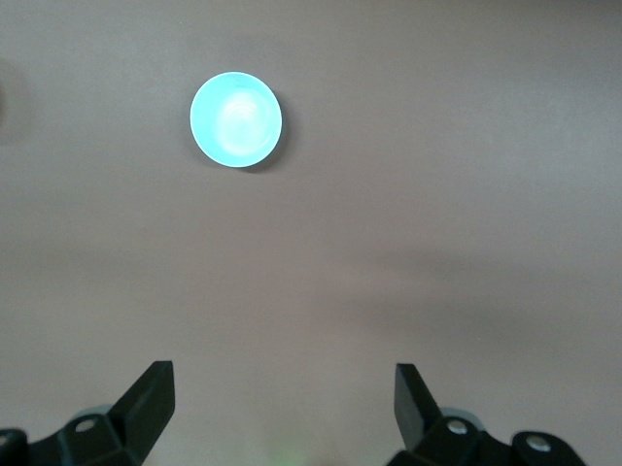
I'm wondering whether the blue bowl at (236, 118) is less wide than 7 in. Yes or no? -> Yes.
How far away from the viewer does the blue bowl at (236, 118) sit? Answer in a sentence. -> The z-distance from the camera to the blue bowl at (236, 118) is 0.527 m.
